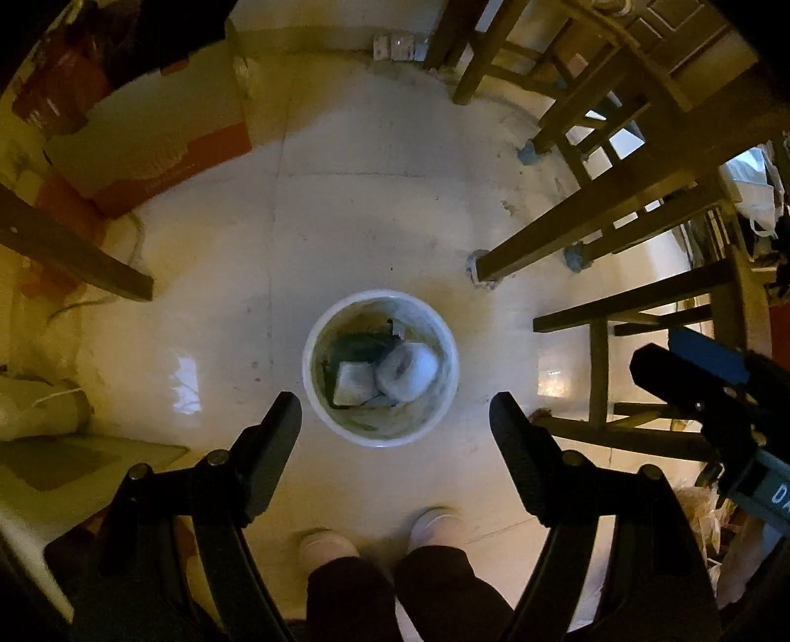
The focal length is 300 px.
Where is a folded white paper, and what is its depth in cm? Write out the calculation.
Position in the image: (352, 383)
Opposite edges: (335, 383), (376, 385)
Size in pixels = sqrt((376 - 335)^2 + (385 - 383)^2) = 41 px
Real size ≈ 4.9 cm
Depth = focal length * real size / size in pixels = 300 * 4.9 / 41 = 35.9 cm
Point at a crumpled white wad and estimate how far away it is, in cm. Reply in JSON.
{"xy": [408, 371], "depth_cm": 35.9}
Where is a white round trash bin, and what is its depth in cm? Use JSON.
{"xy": [316, 395], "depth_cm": 31.7}
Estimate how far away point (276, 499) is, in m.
0.42
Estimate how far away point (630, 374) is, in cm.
63.7
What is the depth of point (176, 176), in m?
0.44
